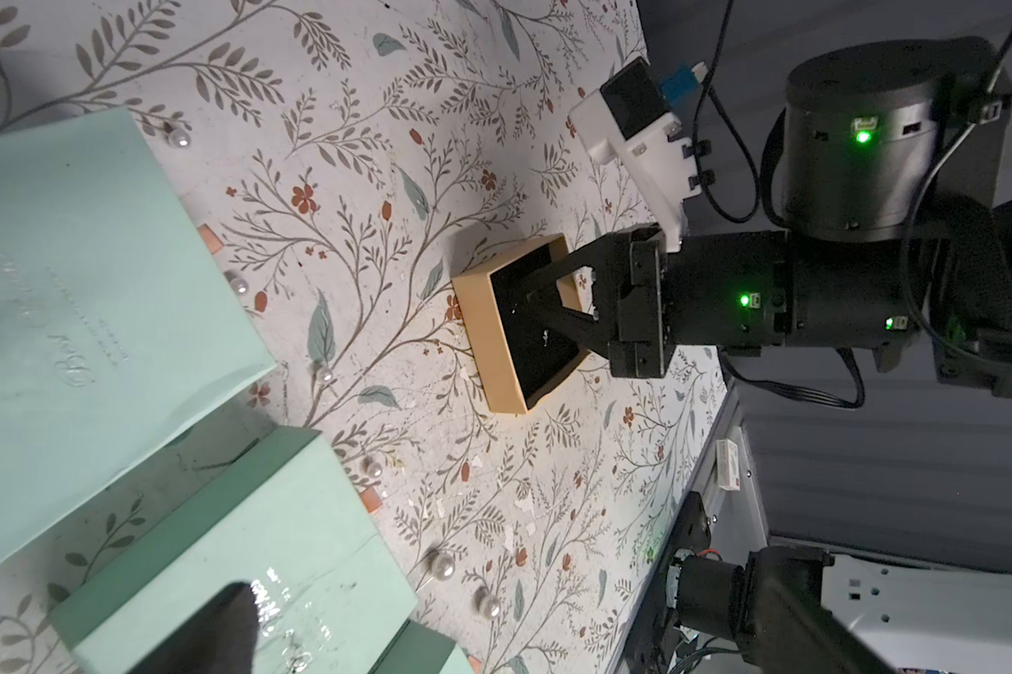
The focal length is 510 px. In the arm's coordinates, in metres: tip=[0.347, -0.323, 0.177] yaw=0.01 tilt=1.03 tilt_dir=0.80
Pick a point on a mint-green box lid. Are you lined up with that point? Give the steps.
Mint-green box lid: at (276, 527)
Where the gripper would land, going straight down: (229, 523)
Error right in the image ≈ 0.017 m
Error up in the image ≈ -0.003 m
Image right, in the arm's axes = (cos(yaw), sin(yaw)) = (cos(0.01), sin(0.01)) = (1.000, 0.010)
Image up, in the arm's axes = (-sin(yaw), cos(yaw)) = (-0.010, 1.000)
Move = error right × image right + error up × image up = 0.017 × (1.000, 0.010) + (-0.003) × (-0.010, 1.000) = (0.017, -0.003) m
Goal = tip + move = (0.347, -0.323) + (0.017, -0.003) = (0.364, -0.326) m
Distance to move = √(0.017² + (-0.003)²) = 0.017 m
Lined up (within 0.02 m)? 0.017 < 0.02, so yes
